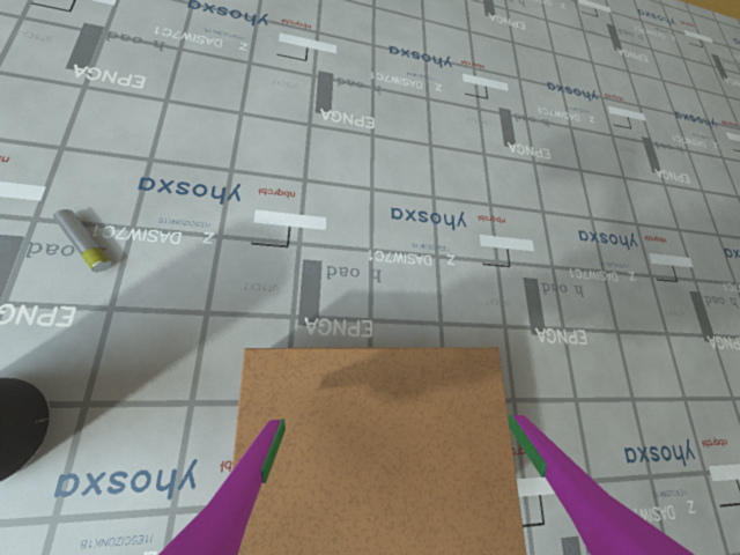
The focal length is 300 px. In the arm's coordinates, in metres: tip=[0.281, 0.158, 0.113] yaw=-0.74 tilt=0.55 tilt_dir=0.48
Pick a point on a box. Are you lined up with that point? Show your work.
Box: at (380, 452)
Where the gripper would land: (378, 412)
Offset right in the image: about 0.001 m
Offset up in the image: about -0.017 m
Image right, in the arm's axes = (cos(yaw), sin(yaw)) = (cos(-0.74), sin(-0.74)) = (0.738, -0.674)
Image up, in the arm's axes = (-sin(yaw), cos(yaw)) = (0.674, 0.738)
Move = offset right * image right + offset up * image up = 0.001 * (0.738, -0.674) + (-0.017) * (0.674, 0.738) = (-0.011, -0.013) m
Target = tip + move = (0.281, 0.158) + (-0.011, -0.013) = (0.270, 0.145) m
Distance to move = sqrt((-0.011)^2 + (-0.013)^2) = 0.017 m
Lined up (within 0.02 m)? 0.017 < 0.02, so yes
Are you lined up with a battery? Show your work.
Battery: at (82, 241)
Where the gripper would land: (378, 412)
Offset right in the image: about -0.173 m
Offset up in the image: about 0.099 m
Image right, in the arm's axes = (cos(yaw), sin(yaw)) = (cos(-0.74), sin(-0.74)) = (0.738, -0.674)
Image up, in the arm's axes = (-sin(yaw), cos(yaw)) = (0.674, 0.738)
Move = offset right * image right + offset up * image up = -0.173 * (0.738, -0.674) + 0.099 * (0.674, 0.738) = (-0.061, 0.190) m
Target = tip + move = (0.281, 0.158) + (-0.061, 0.190) = (0.220, 0.348) m
Distance to move = sqrt((-0.061)^2 + 0.190^2) = 0.200 m
Lined up (within 0.02 m)? 0.200 >= 0.02, so no
